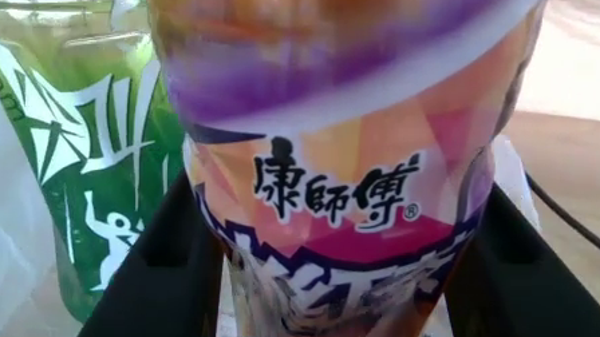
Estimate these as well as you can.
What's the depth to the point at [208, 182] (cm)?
7.4 cm
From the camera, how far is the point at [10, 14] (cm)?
10.9 cm
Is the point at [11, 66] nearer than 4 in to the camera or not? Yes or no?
no
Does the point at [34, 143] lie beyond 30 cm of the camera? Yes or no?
no
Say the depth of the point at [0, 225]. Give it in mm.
166 mm
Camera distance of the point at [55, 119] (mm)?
130 mm
